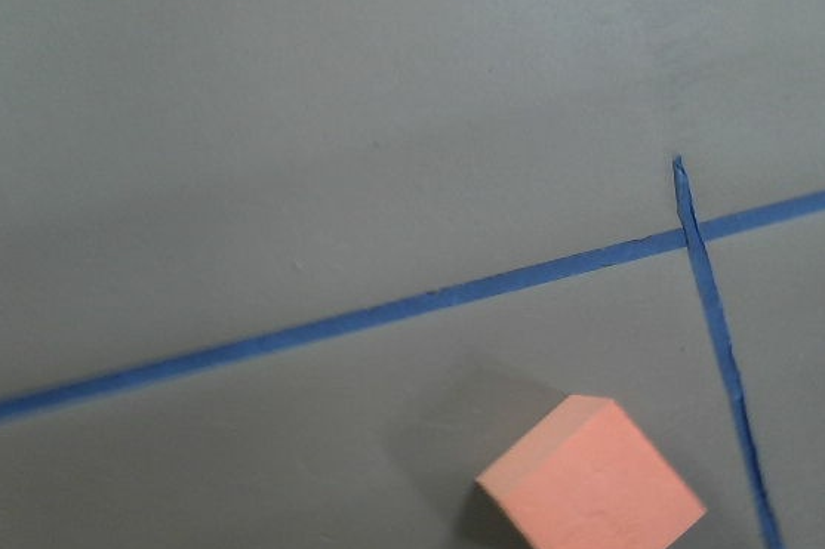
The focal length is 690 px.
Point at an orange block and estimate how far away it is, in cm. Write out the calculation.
Position in the image: (590, 493)
Edge pixels: (533, 545), (651, 444)
Size in the image = sqrt((651 - 533)^2 + (545 - 444)^2) = 155 px
Actual size: about 6.3 cm
Distance from the camera = focal length * actual size / size in the image = 690 * 6.3 / 155 = 28.0 cm
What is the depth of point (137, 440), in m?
0.318
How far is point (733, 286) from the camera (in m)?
0.346
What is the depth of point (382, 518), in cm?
32.6
